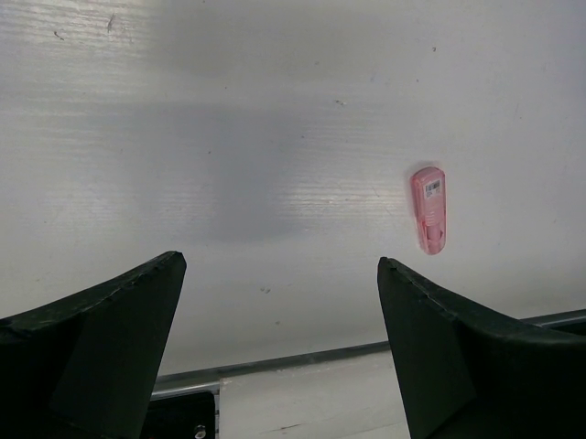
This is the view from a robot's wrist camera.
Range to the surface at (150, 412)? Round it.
It's roughly 32 cm from the lens.

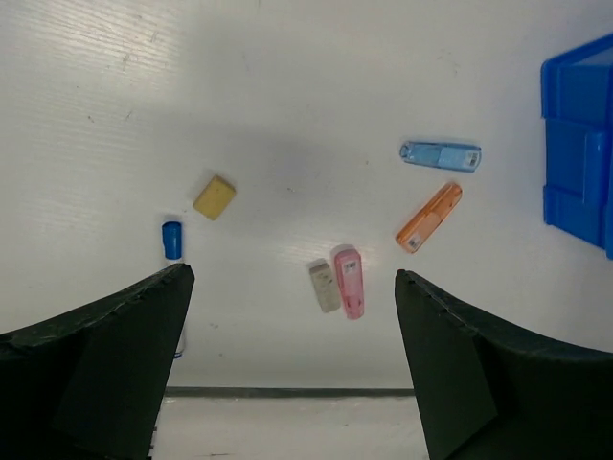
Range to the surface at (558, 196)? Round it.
It's roughly 41 cm from the lens.

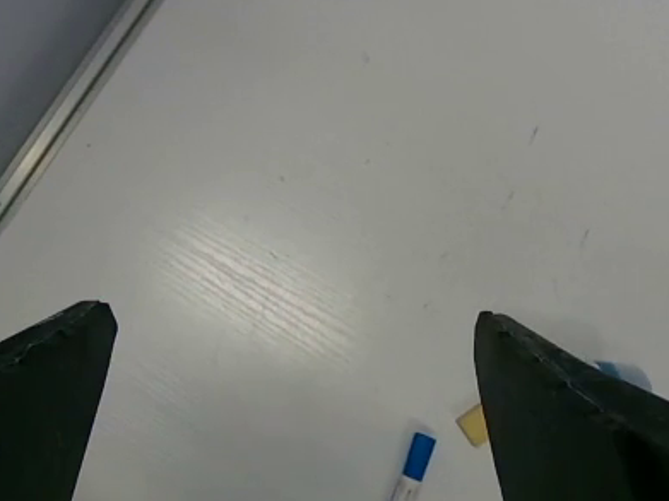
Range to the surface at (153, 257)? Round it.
It's roughly 48 cm from the lens.

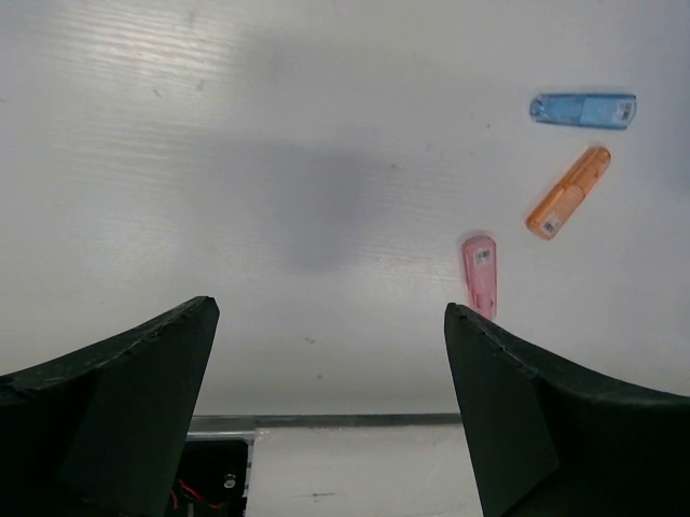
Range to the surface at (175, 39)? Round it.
It's roughly 25 cm from the lens.

